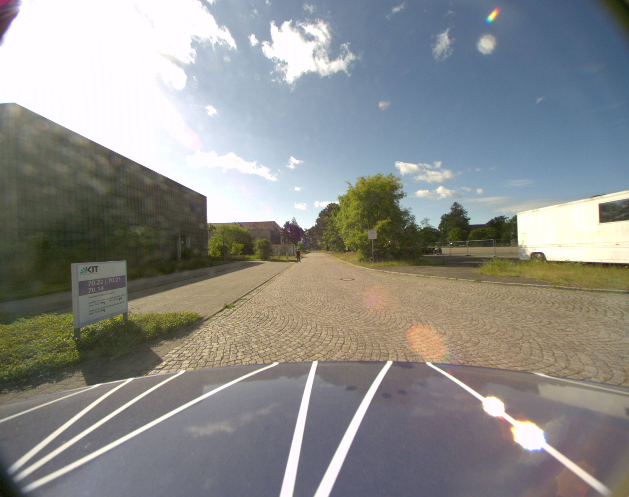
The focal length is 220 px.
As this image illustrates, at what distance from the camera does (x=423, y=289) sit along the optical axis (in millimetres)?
8913

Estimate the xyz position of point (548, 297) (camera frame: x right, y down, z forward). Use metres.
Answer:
(7.55, 1.49, 7.16)

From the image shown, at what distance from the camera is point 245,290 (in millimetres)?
9136

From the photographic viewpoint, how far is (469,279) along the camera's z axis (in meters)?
10.5

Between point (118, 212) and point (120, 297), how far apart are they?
20.8m

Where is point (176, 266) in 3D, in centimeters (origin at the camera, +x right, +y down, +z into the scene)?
(-1019, 116, 1617)

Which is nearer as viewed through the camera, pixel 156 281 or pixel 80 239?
pixel 156 281

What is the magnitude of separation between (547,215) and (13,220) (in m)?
31.6

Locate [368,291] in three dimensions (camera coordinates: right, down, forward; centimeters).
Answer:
(207, 158, 859)

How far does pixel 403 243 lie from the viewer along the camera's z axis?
1926 centimetres

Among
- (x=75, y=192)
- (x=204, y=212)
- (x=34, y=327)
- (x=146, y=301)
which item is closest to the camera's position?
(x=34, y=327)

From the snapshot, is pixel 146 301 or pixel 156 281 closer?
pixel 146 301

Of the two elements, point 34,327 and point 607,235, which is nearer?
point 34,327

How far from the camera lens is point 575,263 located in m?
11.9

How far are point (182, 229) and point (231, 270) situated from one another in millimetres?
15962

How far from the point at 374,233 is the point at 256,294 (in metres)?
12.4

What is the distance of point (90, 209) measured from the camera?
17027 millimetres

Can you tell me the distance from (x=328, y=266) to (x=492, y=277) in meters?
11.8

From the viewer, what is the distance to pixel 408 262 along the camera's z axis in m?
18.0

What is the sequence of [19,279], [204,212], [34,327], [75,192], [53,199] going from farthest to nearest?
[204,212], [75,192], [53,199], [19,279], [34,327]

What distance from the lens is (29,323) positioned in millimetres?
4820

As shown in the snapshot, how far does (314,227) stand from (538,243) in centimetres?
5783

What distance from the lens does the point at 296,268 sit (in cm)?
1966
